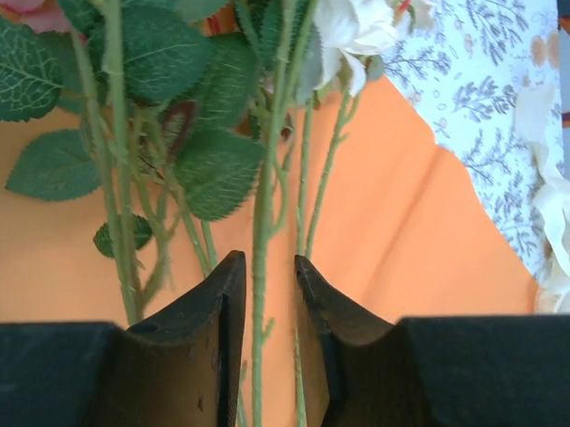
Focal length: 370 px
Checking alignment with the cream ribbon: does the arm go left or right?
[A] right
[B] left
A
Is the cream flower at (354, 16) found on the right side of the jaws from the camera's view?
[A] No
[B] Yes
B
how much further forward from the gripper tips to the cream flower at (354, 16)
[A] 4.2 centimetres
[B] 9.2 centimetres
B
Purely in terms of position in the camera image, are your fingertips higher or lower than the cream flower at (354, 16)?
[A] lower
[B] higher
A
